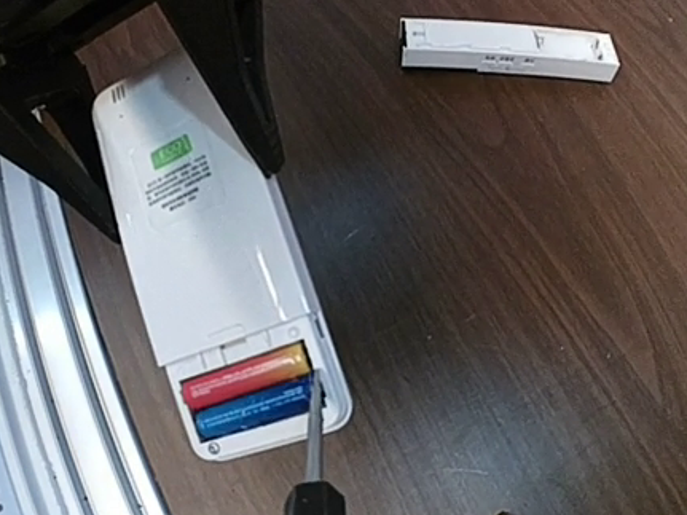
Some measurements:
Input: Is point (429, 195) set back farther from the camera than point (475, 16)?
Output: No
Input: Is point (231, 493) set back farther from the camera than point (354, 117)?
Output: No
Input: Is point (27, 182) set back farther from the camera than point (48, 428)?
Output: Yes
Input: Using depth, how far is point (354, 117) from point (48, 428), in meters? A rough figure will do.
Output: Best guess: 0.27 metres.
